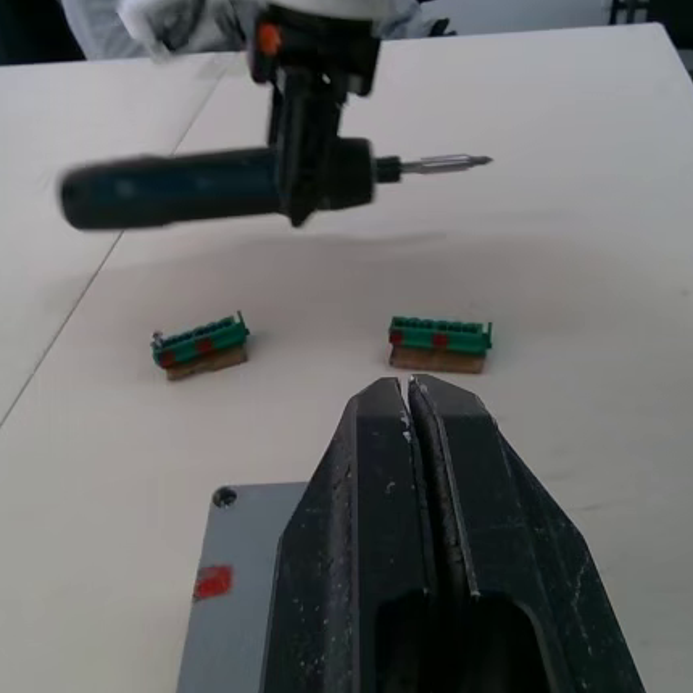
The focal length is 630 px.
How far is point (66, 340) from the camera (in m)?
0.336
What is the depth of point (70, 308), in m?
0.356
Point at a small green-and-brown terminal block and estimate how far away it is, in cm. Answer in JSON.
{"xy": [211, 347], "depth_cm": 30.4}
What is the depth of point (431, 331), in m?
0.282
